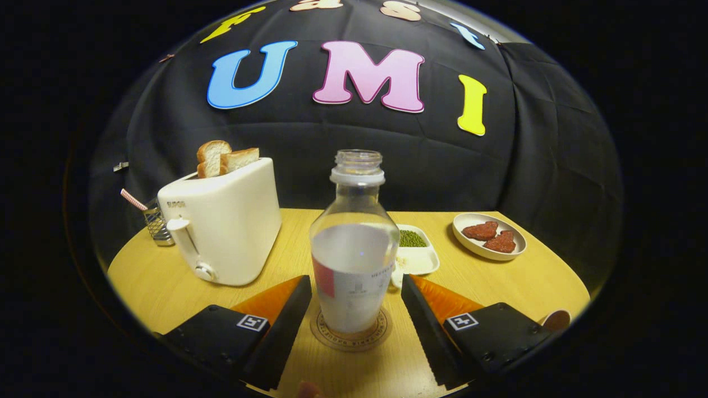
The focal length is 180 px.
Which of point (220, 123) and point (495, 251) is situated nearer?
point (495, 251)

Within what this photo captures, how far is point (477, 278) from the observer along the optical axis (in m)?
0.223

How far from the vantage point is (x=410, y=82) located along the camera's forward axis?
0.451 m

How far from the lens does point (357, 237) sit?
97mm

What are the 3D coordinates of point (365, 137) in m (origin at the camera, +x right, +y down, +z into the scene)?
(0.032, -0.201, 0.496)

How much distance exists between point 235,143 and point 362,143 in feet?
1.228

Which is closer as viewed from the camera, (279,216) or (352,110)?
(279,216)

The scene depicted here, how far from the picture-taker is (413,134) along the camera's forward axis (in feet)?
1.694

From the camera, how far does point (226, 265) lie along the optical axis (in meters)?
0.170

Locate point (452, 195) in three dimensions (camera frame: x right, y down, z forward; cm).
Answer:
(37.6, -1.7, 63.3)

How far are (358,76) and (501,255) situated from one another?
61.9cm

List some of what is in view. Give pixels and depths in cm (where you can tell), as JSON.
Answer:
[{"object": "white toaster", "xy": [223, 220], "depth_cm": 15.8}, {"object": "wire holder", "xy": [158, 223]}, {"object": "wooden table", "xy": [164, 282]}, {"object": "round coaster", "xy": [350, 332], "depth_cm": 13.0}, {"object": "plate", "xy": [469, 222], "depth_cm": 39.5}]

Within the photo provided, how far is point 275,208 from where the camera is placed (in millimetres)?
330

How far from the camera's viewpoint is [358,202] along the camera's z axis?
0.102 m

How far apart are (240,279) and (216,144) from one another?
0.236m

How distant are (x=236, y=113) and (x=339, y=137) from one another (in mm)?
332

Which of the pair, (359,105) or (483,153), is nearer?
(359,105)

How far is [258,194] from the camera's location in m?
0.247
